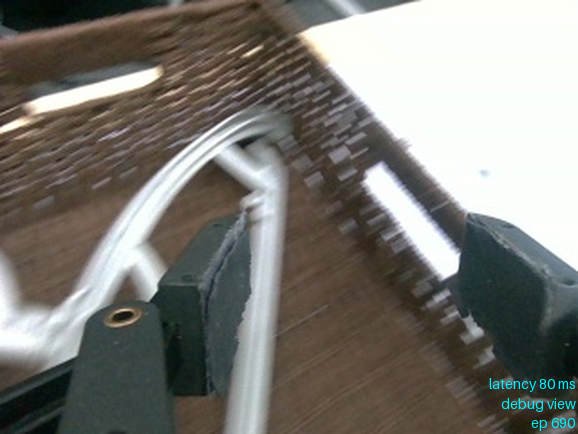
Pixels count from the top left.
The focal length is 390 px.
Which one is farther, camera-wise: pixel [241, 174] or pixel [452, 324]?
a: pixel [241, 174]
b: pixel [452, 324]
a

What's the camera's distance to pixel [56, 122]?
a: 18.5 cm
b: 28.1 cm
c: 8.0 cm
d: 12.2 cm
b

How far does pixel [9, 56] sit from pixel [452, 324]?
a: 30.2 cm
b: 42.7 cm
a

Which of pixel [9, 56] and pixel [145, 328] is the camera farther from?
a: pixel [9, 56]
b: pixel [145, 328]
a

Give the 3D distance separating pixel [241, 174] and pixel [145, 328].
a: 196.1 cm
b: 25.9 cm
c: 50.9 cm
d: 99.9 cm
b

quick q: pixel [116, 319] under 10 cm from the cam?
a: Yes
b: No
a

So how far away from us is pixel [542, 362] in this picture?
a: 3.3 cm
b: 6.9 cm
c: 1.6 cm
b

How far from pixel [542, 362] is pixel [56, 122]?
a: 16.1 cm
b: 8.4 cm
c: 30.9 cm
c

